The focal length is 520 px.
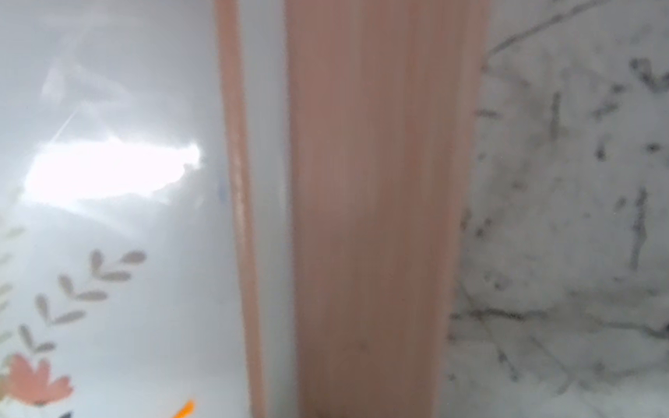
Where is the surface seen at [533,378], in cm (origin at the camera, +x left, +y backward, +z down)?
(-3.1, -8.3, 2.4)

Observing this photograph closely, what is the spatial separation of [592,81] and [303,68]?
3.3 cm

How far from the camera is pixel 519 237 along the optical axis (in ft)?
0.228

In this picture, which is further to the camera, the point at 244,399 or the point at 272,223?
the point at 244,399

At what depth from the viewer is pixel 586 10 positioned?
54 mm

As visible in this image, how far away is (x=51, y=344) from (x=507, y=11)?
7.8 cm

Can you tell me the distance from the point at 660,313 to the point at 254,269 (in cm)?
5.7

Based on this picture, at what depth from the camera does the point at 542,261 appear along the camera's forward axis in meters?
0.071

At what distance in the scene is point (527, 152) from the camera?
6.3cm

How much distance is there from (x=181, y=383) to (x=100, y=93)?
45 mm

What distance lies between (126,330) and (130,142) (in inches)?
1.15

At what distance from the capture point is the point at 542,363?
0.081 meters

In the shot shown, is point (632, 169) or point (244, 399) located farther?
point (244, 399)

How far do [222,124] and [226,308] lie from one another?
0.026 m

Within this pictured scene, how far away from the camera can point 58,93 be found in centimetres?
6.1

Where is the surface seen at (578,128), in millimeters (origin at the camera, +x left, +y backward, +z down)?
(-29, -61, -9)

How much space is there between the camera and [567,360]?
0.263 ft

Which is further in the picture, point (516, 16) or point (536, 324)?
point (536, 324)

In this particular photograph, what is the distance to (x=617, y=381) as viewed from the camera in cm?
8.2

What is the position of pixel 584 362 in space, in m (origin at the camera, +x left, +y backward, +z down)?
(-0.038, -0.080, 0.021)

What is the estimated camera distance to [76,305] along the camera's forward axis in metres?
0.077
